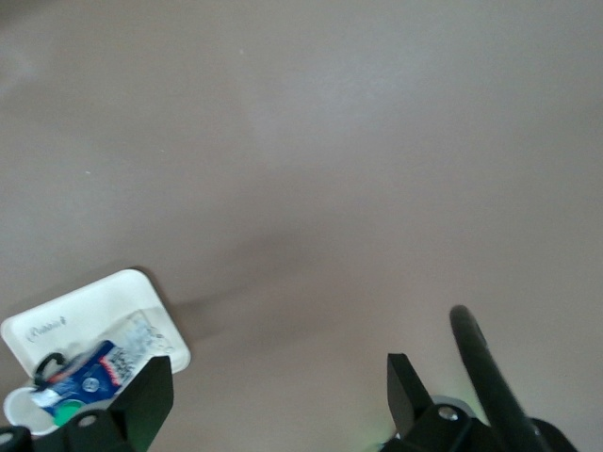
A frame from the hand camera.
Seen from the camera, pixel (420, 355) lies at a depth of 27.3 inches.
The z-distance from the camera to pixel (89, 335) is 26.7 inches.
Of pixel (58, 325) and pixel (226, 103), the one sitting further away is pixel (58, 325).
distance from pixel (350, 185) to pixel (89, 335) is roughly 21.9 inches
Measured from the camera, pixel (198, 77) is 22.6 inches away.
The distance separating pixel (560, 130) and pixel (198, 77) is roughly 23.2 inches.
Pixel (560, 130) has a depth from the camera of 23.2 inches.
